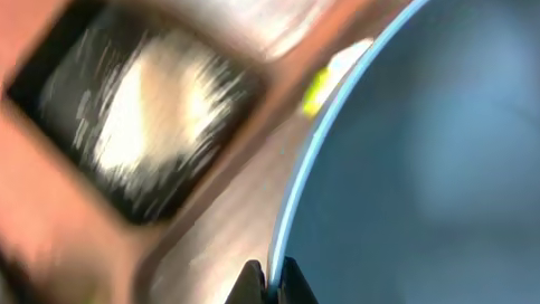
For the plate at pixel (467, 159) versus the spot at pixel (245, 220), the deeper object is the spot at pixel (245, 220).
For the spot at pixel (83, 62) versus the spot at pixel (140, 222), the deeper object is the spot at pixel (83, 62).
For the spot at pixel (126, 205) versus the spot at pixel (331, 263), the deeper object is the spot at pixel (126, 205).
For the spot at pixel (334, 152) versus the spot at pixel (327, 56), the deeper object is the spot at pixel (327, 56).
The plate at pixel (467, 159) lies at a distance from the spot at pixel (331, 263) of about 6.4 centimetres.
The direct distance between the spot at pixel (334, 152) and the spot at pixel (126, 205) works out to 32.1 centimetres.
